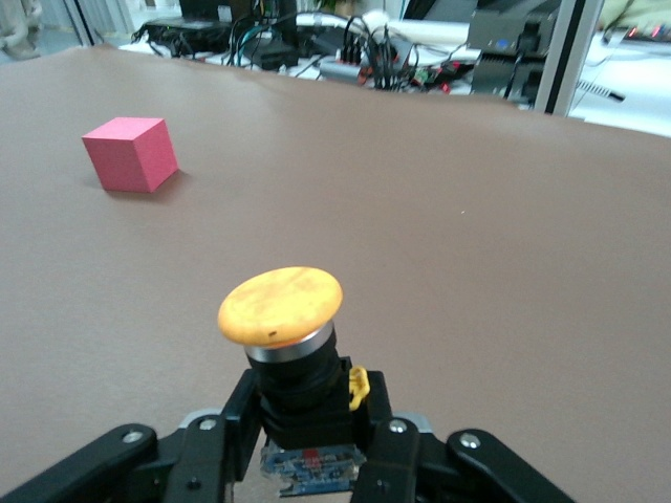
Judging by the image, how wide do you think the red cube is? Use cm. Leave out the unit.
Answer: 8.1
